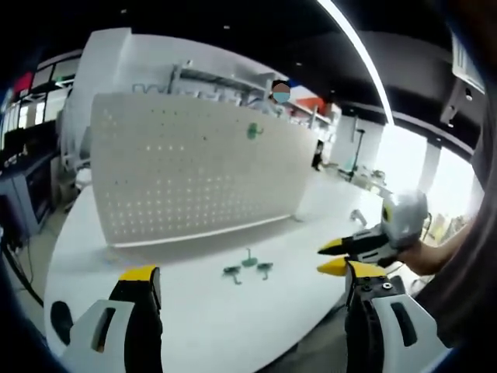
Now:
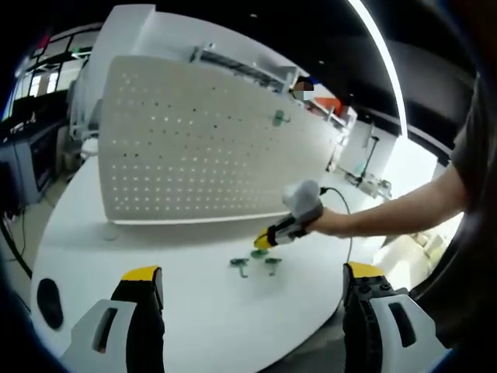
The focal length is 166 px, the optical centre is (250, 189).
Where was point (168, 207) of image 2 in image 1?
[162, 227]
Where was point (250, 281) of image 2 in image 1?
[244, 287]
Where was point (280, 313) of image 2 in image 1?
[276, 314]
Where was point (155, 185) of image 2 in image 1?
[147, 208]
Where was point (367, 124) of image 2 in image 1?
[352, 118]
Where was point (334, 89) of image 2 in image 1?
[315, 89]
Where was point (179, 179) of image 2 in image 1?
[168, 200]
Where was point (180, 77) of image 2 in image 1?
[156, 107]
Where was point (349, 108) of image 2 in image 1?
[333, 105]
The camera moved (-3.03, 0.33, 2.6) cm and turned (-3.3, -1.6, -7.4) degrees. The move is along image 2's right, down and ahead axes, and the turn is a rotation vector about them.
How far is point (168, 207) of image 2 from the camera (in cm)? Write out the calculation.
Match in image 1: (162, 227)
Lens distortion: too large to triangulate
Depth by eye ≈ 36.5 cm
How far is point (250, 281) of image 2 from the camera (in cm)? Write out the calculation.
Match in image 1: (244, 287)
Lens distortion: too large to triangulate
Depth by eye ≈ 31.5 cm
